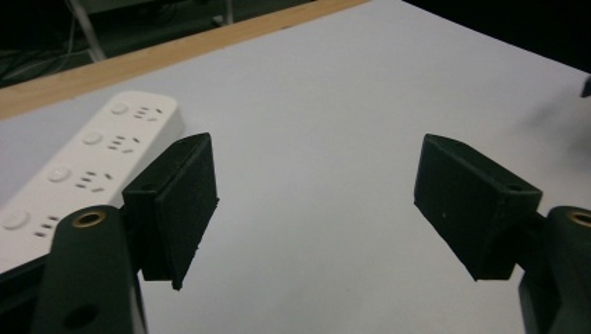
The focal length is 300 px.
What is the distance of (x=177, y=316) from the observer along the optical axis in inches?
7.97

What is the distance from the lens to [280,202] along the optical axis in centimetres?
26.9

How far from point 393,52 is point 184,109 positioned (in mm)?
326

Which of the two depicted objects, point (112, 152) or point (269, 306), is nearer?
point (269, 306)

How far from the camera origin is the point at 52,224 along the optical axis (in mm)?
204

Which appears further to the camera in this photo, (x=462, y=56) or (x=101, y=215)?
(x=462, y=56)

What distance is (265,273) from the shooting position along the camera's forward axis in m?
0.226

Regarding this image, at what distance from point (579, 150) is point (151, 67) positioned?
54.3 cm

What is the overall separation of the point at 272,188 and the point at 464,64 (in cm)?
37.3

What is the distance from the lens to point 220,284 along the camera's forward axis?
21.8 centimetres

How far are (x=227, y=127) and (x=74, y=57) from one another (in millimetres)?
1678

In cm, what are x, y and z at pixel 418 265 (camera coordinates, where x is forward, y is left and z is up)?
(23.7, -9.7, -7.7)

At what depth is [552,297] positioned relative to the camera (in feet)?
0.210

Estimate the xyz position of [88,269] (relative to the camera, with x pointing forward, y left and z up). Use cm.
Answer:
(5.6, 3.9, -1.9)

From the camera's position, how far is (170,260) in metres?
0.075

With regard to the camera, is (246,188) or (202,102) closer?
(246,188)

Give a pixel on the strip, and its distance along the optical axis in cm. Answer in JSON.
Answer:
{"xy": [77, 167], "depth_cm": 23.7}

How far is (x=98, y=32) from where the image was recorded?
1701 mm
